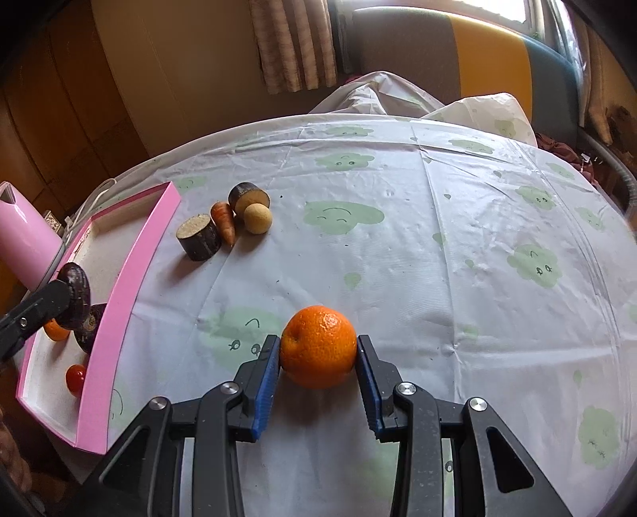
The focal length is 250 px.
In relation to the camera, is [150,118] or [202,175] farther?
[150,118]

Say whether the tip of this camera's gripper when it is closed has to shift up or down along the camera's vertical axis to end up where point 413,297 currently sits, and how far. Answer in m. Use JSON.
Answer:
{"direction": "up", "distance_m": 0.024}

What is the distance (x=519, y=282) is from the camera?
0.135 meters

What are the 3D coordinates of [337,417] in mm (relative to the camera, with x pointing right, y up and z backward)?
(11, -70, -108)

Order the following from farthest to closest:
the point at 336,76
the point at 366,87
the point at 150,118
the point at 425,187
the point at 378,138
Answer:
the point at 150,118 → the point at 336,76 → the point at 366,87 → the point at 378,138 → the point at 425,187

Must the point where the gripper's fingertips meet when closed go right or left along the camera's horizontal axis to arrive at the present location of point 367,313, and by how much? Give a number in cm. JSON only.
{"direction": "right", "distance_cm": 2.9}

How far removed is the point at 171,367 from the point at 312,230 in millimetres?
149

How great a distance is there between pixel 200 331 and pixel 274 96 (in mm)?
1240

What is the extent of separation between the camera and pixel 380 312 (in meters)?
0.142

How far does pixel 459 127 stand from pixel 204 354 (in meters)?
0.467

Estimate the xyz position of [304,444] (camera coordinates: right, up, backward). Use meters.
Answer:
(-0.006, -0.083, -0.101)

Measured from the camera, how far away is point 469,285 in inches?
5.58

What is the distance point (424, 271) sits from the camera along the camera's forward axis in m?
0.155

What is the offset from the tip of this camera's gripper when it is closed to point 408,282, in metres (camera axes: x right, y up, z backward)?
(0.058, 0.034, -0.022)

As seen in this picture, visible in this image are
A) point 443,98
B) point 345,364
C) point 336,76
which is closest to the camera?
point 345,364

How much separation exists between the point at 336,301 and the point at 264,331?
49mm

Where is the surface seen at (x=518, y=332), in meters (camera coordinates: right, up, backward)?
(0.130, -0.035, -0.114)

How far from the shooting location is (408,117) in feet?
1.108

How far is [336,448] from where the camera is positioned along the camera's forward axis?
99 millimetres

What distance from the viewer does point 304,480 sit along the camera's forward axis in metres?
0.089

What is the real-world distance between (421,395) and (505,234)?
17.4 centimetres

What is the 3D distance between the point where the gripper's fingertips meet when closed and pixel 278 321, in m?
0.033

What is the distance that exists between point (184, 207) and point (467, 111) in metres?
0.583

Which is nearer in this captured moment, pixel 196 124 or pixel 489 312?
pixel 489 312

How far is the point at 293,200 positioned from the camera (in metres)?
0.224

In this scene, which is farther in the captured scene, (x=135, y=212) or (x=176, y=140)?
(x=176, y=140)

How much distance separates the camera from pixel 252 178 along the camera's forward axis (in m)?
0.265
